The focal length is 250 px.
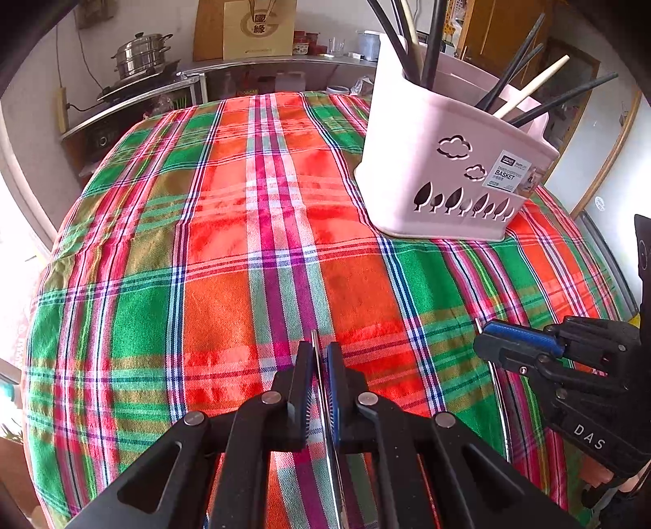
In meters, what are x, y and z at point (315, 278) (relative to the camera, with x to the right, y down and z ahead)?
(-0.005, -0.004, 0.147)

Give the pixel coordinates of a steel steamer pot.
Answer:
[140,55]

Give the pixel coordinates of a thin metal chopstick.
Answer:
(316, 346)

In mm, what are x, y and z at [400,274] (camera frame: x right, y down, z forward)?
(50, -7, 156)

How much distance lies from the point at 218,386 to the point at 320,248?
4.02 inches

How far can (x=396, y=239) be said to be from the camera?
170 millimetres

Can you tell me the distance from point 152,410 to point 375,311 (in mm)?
137

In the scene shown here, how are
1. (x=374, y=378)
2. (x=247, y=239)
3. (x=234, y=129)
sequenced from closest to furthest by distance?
(x=374, y=378) < (x=247, y=239) < (x=234, y=129)

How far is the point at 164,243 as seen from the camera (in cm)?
15.0

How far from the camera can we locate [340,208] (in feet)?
0.601

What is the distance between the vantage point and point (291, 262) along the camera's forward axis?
151 millimetres

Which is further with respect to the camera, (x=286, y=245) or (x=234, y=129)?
(x=234, y=129)

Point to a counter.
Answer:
(271, 60)

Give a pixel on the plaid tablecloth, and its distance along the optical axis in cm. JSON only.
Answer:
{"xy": [228, 261], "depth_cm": 14.7}

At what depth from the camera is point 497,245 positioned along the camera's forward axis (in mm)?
188

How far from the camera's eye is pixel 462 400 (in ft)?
0.383

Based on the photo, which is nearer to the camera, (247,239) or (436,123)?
(436,123)

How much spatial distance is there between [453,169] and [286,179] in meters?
0.132

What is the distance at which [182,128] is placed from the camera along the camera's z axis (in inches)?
10.38

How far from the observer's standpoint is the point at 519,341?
0.104 meters

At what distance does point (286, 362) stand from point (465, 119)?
0.165 meters
